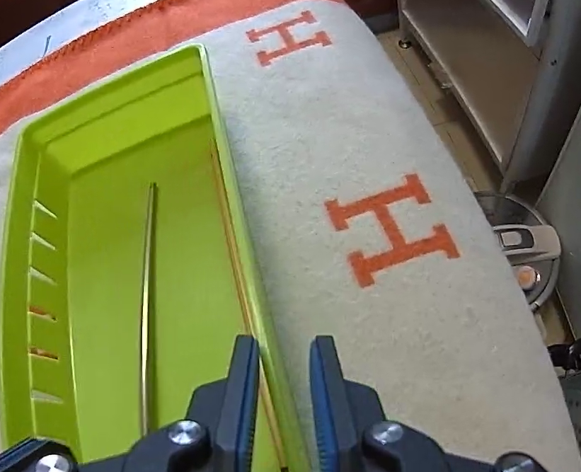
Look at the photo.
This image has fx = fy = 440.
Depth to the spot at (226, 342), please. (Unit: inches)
7.0
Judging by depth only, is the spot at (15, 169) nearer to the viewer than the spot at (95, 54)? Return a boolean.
true
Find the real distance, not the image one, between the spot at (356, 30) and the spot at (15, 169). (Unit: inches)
8.8
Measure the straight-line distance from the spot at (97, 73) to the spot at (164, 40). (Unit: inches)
2.3
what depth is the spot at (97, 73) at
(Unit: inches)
11.5
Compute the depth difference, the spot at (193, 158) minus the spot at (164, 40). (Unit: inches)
-2.5
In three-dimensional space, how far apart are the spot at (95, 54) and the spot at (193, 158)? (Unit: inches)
6.8
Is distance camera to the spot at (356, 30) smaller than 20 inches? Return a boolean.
true
